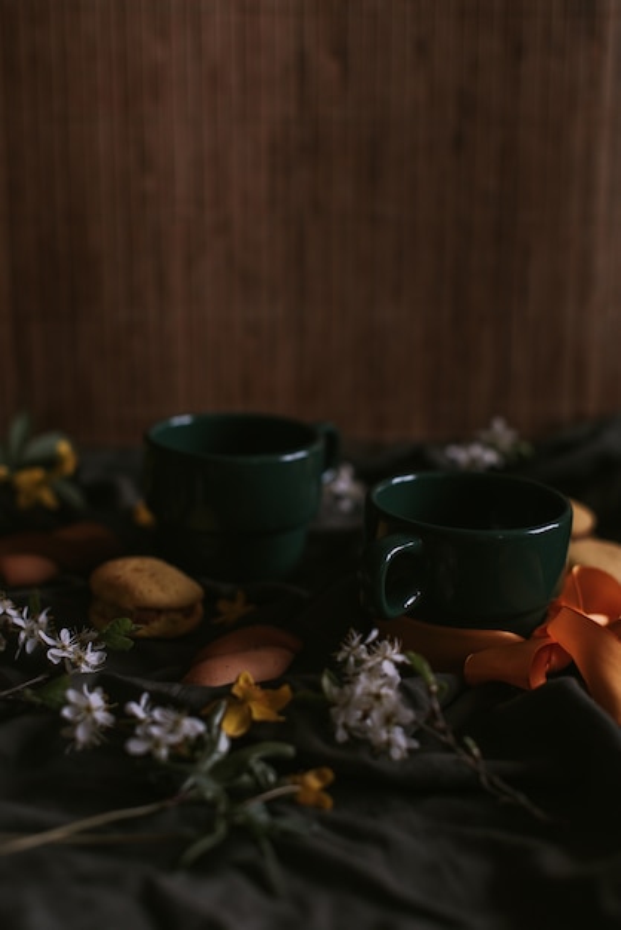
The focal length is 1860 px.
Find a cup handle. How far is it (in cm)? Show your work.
Position in the image: (391, 575)
Edge pixels: (382, 617), (398, 534)
Size in the image = sqrt((398 - 382)**2 + (617 - 534)**2) = 85 px
Physical size ~ 3.5 cm
Distance from the camera = focal length * physical size / size in the image = 1860 * 3.5 / 85 = 76.6 cm
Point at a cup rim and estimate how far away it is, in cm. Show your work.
Position in the image: (473, 479)
Edge pixels: (369, 489), (571, 508)
Size in the image = sqrt((571 - 369)**2 + (508 - 489)**2) = 203 px
Physical size ~ 8.9 cm
Distance from the camera = focal length * physical size / size in the image = 1860 * 8.9 / 203 = 81.5 cm
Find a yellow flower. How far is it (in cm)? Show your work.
Position in the image: (253, 704)
Edge pixels: (222, 722), (288, 687)
Size in the image = sqrt((288 - 222)**2 + (722 - 687)**2) = 75 px
Physical size ~ 3.0 cm
Distance from the camera = focal length * physical size / size in the image = 1860 * 3.0 / 75 = 74.4 cm
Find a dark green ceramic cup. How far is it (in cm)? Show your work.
Position in the image: (464, 550)
Edge pixels: (364, 548), (566, 550)
Size in the image = sqrt((566 - 364)**2 + (550 - 548)**2) = 202 px
Physical size ~ 8.5 cm
Distance from the camera = focal length * physical size / size in the image = 1860 * 8.5 / 202 = 78.3 cm
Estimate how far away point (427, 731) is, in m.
0.747
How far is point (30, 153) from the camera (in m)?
1.119
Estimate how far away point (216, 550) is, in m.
0.887
